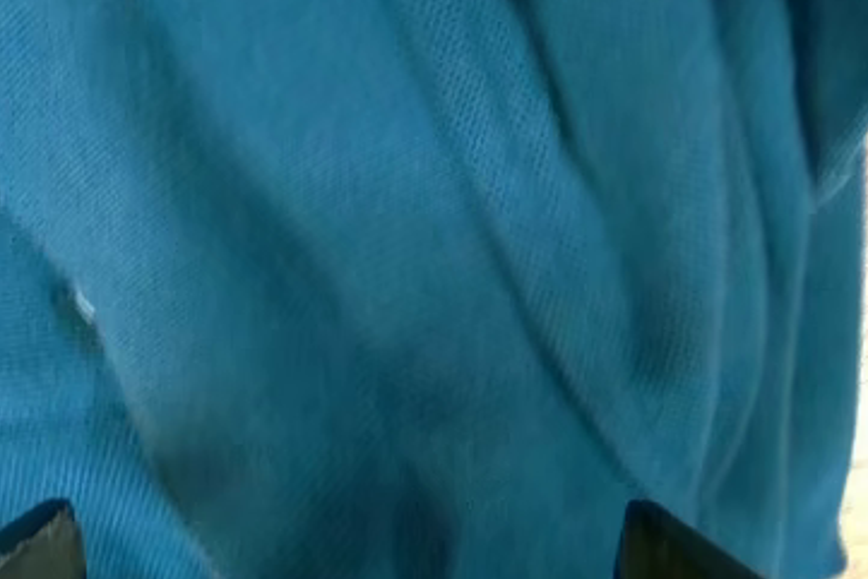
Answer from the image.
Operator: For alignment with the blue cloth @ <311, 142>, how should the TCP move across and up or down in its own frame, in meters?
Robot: 0.007 left, 0.033 up
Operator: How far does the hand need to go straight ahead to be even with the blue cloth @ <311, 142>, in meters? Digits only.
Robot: 0.055
